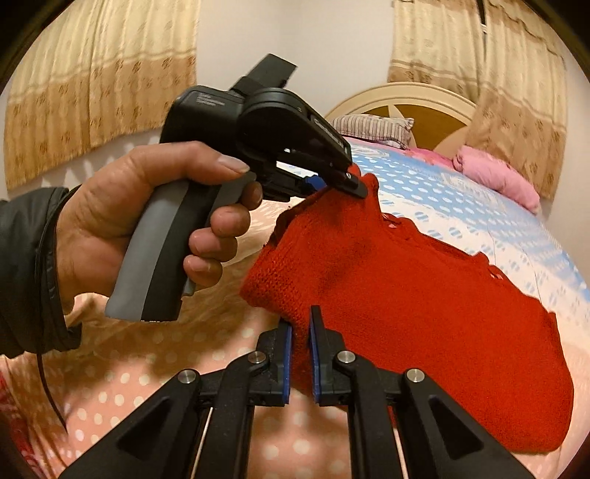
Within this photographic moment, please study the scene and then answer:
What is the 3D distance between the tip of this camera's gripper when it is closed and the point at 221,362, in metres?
0.07

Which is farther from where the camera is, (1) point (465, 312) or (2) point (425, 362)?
(1) point (465, 312)

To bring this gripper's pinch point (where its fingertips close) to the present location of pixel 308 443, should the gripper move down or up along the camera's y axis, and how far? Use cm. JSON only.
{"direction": "down", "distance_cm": 7.0}

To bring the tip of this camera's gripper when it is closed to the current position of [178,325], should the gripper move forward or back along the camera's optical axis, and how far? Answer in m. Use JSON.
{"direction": "forward", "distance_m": 0.033}

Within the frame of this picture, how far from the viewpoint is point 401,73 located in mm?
1158

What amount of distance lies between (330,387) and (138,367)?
0.487ft

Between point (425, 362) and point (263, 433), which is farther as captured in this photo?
point (425, 362)

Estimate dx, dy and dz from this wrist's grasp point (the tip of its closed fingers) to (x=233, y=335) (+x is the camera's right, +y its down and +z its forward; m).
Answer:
(-0.049, 0.025, 0.031)

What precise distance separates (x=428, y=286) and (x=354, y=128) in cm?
147.7

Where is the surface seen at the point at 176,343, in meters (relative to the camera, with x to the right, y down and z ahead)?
(-0.093, 0.069, 0.147)

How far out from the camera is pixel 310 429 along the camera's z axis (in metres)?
0.10

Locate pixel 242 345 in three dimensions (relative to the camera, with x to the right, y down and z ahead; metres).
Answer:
(-0.040, 0.067, 0.153)

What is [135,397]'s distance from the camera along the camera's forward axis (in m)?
0.10

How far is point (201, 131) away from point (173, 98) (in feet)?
5.46

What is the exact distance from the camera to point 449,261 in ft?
0.81

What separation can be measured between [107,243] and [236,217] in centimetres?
7.4

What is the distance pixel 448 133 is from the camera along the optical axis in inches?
46.21

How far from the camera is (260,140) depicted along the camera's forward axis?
0.11 metres

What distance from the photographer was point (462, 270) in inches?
9.16

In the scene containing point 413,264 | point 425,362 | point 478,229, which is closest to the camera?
point 425,362

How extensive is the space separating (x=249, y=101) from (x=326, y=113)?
80.13 inches

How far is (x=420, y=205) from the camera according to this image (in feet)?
1.38

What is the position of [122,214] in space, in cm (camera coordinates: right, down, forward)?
(-8.9, -2.0, 8.9)

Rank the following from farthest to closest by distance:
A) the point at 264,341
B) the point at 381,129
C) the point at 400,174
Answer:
the point at 381,129 > the point at 400,174 > the point at 264,341

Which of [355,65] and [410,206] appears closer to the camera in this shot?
[410,206]

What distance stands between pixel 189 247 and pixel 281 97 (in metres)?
0.09

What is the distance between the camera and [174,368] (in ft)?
0.42
